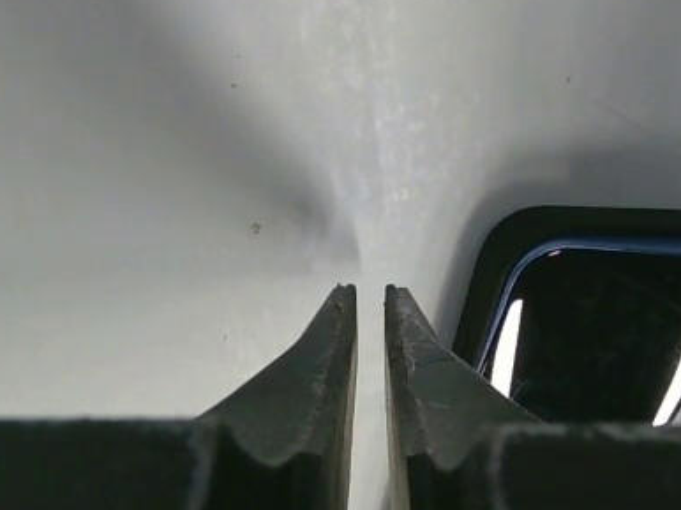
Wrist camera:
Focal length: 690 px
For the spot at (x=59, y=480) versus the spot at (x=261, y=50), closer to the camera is the spot at (x=59, y=480).
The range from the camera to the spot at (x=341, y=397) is 9.4cm.
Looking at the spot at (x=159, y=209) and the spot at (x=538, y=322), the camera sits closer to the spot at (x=159, y=209).
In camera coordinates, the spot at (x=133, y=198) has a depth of 13.7cm.
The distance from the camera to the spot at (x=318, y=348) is 10.7cm.
